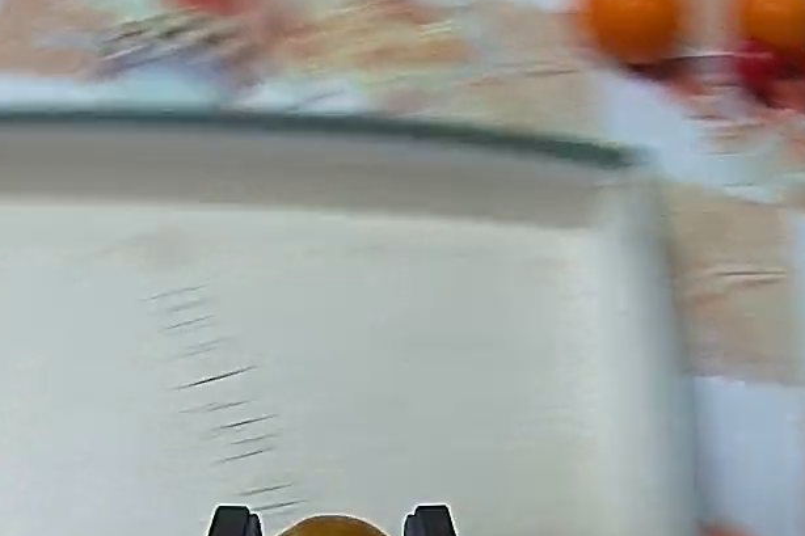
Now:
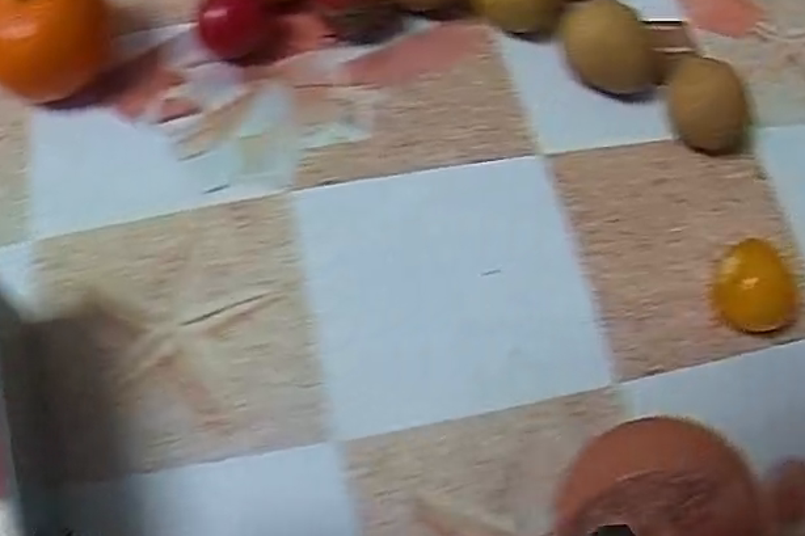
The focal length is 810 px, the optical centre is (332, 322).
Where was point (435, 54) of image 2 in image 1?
out of view
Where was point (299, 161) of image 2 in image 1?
[791, 188]
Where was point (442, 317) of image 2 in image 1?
out of view
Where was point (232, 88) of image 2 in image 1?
[746, 115]
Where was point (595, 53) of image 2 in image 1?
out of view
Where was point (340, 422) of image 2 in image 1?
out of view
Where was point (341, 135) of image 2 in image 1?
out of view
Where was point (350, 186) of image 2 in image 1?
out of view
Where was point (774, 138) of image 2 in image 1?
out of view
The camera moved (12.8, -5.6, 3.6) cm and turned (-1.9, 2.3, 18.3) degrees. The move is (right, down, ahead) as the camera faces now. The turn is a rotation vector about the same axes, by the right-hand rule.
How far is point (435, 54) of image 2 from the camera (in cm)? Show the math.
Same point in image 1: out of view, so can't triangulate
Estimated depth ≈ 21.6 cm
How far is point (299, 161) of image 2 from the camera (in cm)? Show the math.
Same point in image 1: (791, 188)
Lens distortion: too large to triangulate
Estimated depth ≈ 20.3 cm
